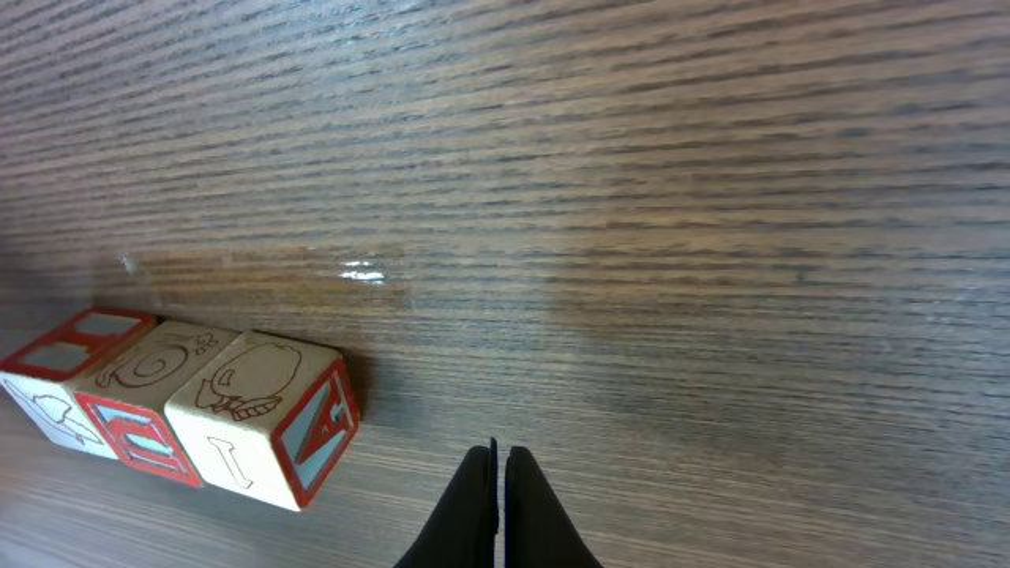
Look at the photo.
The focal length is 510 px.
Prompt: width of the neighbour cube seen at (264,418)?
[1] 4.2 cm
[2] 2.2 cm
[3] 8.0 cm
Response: 1

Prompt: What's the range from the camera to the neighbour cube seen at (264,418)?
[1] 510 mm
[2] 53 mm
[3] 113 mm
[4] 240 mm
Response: 3

